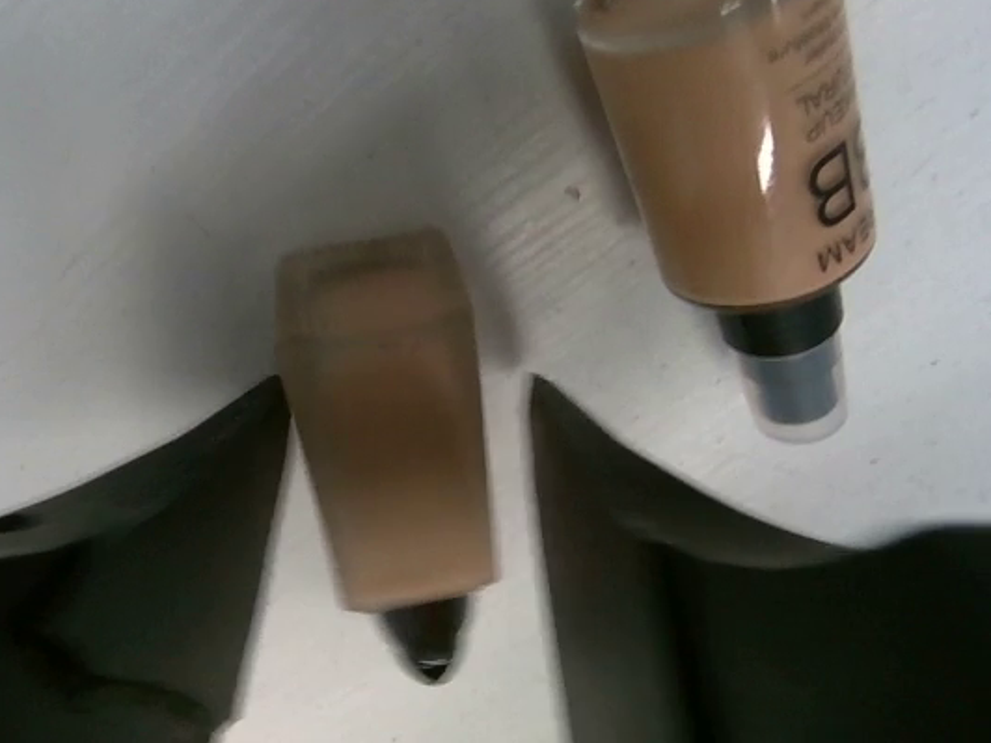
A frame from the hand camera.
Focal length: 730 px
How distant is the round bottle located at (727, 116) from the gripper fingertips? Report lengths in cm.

about 8.0cm

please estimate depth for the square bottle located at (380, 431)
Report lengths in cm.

about 12.2cm

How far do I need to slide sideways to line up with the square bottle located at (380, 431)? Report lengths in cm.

left: 0.3cm

